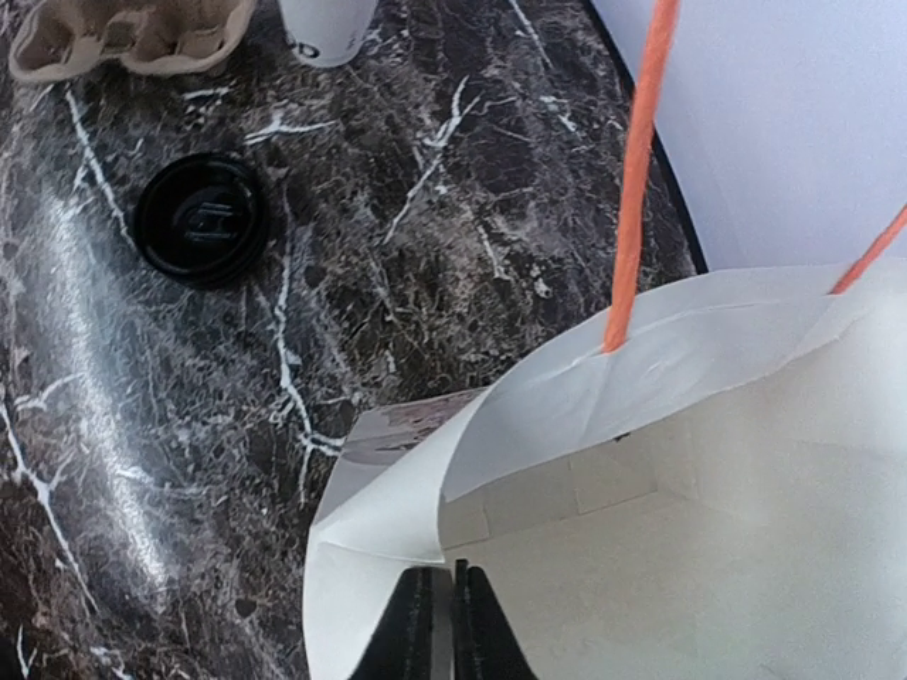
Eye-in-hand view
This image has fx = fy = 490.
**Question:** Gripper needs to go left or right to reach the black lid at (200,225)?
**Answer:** In the photo, the black lid at (200,225) is found to the left of the gripper.

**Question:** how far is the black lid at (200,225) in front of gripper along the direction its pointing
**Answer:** Along the tool axis, the black lid at (200,225) sits beyond the tool tip by 9 inches.

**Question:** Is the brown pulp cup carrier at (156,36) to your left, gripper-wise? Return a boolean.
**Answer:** true

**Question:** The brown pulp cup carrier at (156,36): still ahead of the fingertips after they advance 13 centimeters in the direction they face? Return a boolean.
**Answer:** true

